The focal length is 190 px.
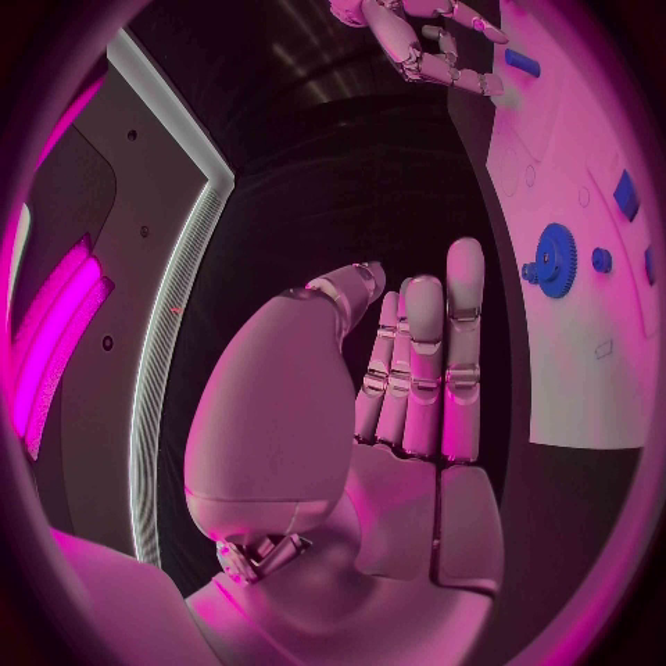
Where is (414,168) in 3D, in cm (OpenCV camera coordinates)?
(41.5, -70.7, 80.8)

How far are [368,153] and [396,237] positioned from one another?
0.556m

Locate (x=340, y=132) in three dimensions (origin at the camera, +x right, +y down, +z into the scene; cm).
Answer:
(3.3, -114.7, 104.9)

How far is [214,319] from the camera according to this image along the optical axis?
1022mm

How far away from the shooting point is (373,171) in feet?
2.880

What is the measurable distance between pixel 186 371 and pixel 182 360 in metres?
0.100

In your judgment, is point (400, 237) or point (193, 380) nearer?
point (400, 237)

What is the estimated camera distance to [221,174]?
1.279 meters

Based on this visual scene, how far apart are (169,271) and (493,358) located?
1.954 metres

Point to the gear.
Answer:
(557, 258)

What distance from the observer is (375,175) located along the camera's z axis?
868 mm

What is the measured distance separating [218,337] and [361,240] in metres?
0.886

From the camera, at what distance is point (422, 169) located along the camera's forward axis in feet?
2.596

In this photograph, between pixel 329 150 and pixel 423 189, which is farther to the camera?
pixel 329 150

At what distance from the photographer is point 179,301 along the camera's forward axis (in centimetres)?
113.9

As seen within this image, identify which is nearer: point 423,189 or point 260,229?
point 423,189

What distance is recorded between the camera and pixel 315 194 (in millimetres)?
966

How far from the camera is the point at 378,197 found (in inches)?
32.78
